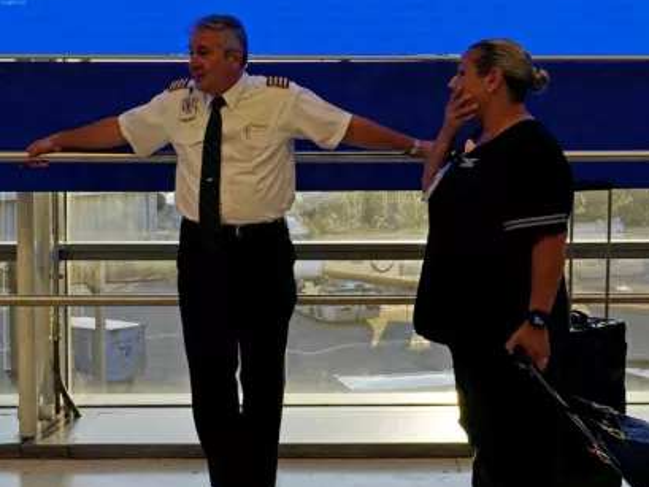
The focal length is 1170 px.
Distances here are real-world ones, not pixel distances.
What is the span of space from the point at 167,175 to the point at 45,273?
0.74m

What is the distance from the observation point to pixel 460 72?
114 inches

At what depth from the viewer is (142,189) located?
13.7 feet

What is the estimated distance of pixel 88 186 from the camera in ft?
13.7

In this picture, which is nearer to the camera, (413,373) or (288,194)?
(288,194)

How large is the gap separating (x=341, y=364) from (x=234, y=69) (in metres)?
1.91

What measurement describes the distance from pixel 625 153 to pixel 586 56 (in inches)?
19.8

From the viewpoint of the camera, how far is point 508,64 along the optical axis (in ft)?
9.17

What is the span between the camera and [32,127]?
4183 millimetres

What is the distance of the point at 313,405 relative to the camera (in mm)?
4934

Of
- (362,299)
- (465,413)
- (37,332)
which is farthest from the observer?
(37,332)

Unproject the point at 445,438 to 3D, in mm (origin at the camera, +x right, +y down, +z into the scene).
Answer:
(435, 701, 4286)

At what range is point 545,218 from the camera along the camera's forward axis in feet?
9.01

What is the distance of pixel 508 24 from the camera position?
4143 millimetres

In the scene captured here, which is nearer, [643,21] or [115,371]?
[643,21]

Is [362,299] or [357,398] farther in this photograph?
[357,398]

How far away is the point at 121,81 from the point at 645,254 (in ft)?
7.36

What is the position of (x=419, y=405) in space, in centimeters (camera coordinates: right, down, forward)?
(39, 66, 490)

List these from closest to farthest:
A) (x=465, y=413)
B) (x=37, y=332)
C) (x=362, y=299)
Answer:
(x=465, y=413) → (x=362, y=299) → (x=37, y=332)

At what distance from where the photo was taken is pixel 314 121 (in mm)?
3476

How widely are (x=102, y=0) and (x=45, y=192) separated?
778 millimetres

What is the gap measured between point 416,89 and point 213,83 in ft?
3.27

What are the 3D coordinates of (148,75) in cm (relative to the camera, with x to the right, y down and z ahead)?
(-63, -60, 417)
